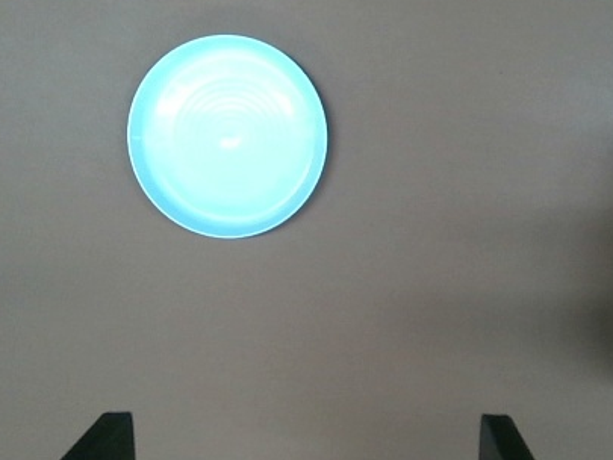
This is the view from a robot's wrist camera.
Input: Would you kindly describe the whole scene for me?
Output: A single light blue, round plate sits in the upper left part of a plain grey-brown surface. Two dark gripper tips show at the bottom edge, and there is a soft shadow on the right. The rest of the surface is empty.
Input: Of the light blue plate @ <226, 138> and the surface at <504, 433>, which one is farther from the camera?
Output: The light blue plate @ <226, 138>
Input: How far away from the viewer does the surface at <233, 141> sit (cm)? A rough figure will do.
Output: ~56 centimetres
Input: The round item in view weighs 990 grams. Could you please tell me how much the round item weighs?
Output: 990 grams.
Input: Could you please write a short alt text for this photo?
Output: A light blue round plate lies on a plain grey-brown surface, with two dark gripper tips at the bottom edge.
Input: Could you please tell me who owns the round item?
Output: Sorry, the photo can't show that.
